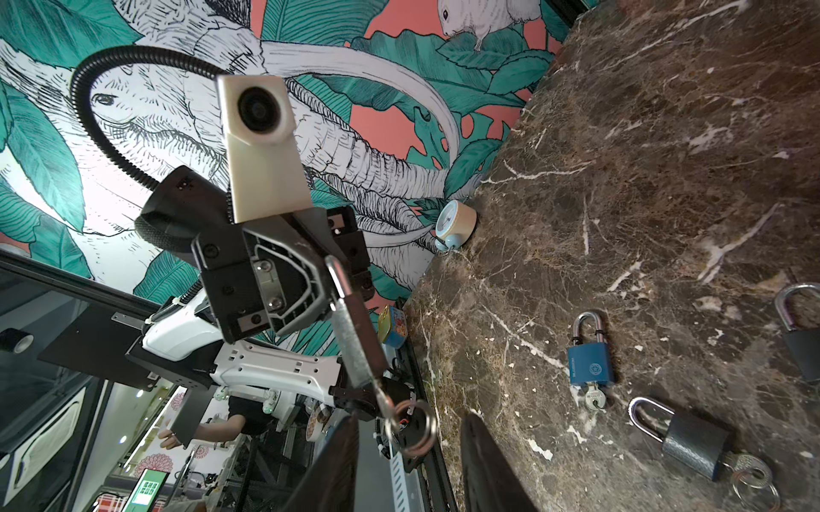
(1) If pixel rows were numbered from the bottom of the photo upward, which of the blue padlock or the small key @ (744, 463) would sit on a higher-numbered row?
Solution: the blue padlock
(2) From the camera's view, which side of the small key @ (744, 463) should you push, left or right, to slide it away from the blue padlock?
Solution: left
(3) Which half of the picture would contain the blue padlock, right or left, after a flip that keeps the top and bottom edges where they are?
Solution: left
